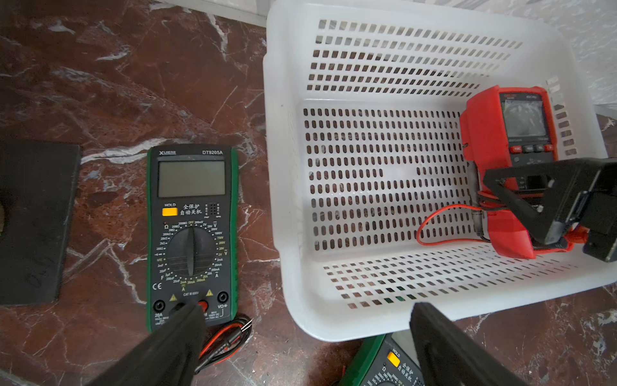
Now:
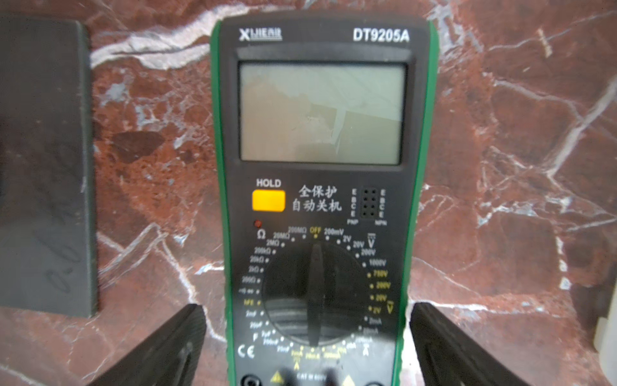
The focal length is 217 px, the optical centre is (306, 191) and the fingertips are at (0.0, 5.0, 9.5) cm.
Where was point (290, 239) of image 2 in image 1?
[179, 227]
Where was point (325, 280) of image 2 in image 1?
[196, 244]
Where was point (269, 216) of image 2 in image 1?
[170, 218]
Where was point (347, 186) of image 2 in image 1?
[203, 203]
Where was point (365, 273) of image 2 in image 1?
[213, 238]
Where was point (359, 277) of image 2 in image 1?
[211, 240]
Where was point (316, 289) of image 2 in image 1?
[192, 248]
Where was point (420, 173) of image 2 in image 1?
[233, 196]
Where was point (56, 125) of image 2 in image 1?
[54, 191]
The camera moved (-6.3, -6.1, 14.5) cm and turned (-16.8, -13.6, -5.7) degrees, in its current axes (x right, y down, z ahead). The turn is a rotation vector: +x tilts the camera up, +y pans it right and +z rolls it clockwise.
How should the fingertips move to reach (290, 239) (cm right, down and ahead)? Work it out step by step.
In image 1: (179, 227)
Lens distortion: small
Without the rotation = (179, 227) rotated by (16.8, 13.6, 5.7) degrees = (241, 153)
Disparity in y = 153 - 239 = -86 px
Pixels from centre = 153 - 191 = -38 px
Depth = (focal length * move down - pixels from centre * move ahead) / disparity = (217 * (-6.1) - (-38) * 14.5) / (-86) = (-1323.7 - (-551)) / (-86) = -772.7 / (-86) = 9.0 cm
Right of the camera ≈ -0.7 cm
Down from the camera ≈ 1.8 cm
From the fingertips = (right, down, depth) - fingertips = (-0.7, 1.8, 9.0) - (0.0, 5.0, 9.5) = (-0.7, -3.2, -0.5) cm
Between the fingers? no
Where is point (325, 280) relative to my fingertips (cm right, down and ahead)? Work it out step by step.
In image 1: (196, 244)
Lens distortion: small
Without the rotation = (196, 244) rotated by (16.8, 13.6, 5.7) degrees = (255, 170)
Disparity in y = 170 - 280 = -110 px
Pixels from centre = 170 - 191 = -21 px
Depth = (focal length * move down - pixels from centre * move ahead) / disparity = (217 * (-6.1) - (-21) * 14.5) / (-110) = (-1323.7 - (-304.5)) / (-110) = -1019.2 / (-110) = 9.3 cm
Right of the camera ≈ 0.8 cm
Down from the camera ≈ 3.6 cm
From the fingertips = (right, down, depth) - fingertips = (0.8, 3.6, 9.3) - (0.0, 5.0, 9.5) = (0.8, -1.4, -0.2) cm
Between the fingers? maybe
